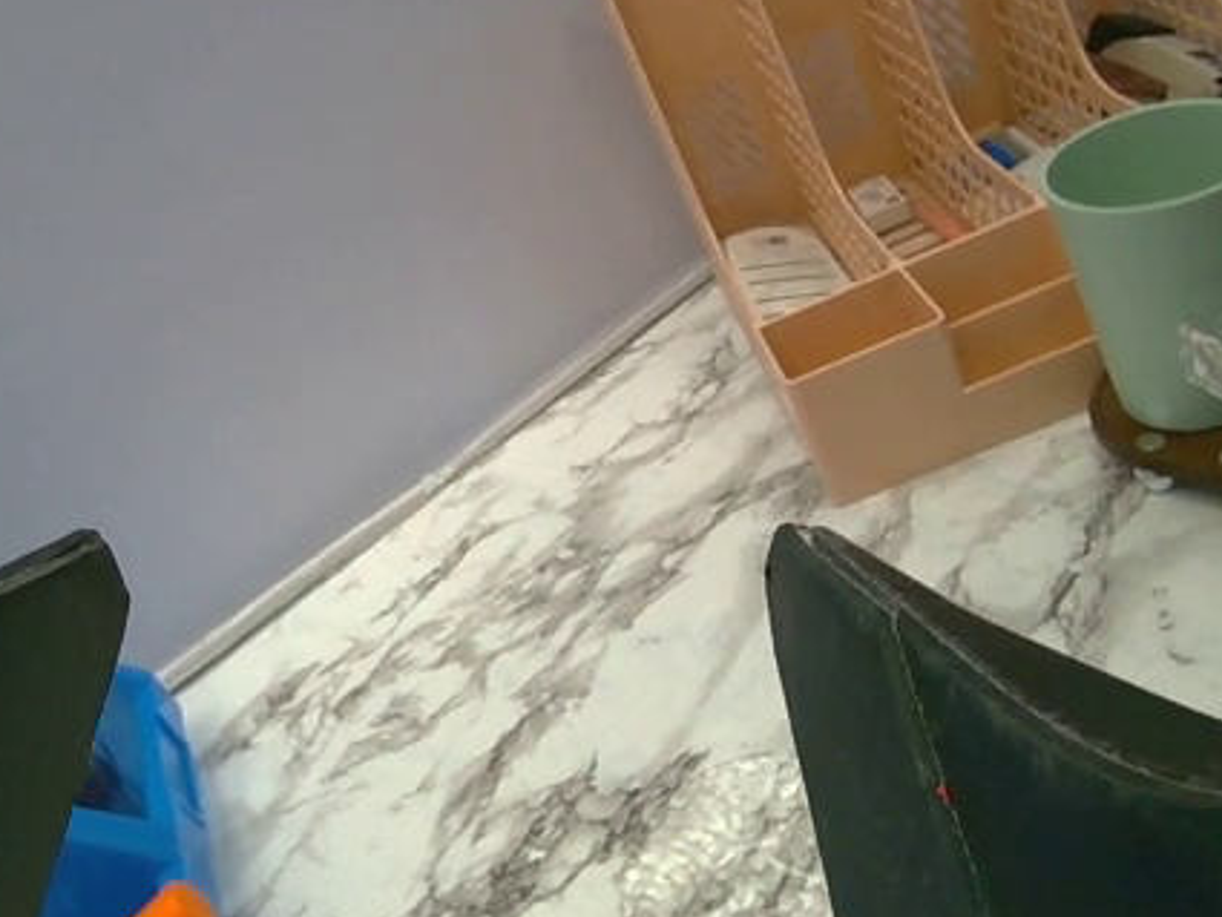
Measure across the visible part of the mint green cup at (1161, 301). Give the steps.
Physical span: about 14.2 cm
Endpoints: (1161, 104), (1161, 426)
Apparent span = 426 - 104 = 322 px
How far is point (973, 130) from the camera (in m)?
0.823
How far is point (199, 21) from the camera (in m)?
0.673
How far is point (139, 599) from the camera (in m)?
0.758
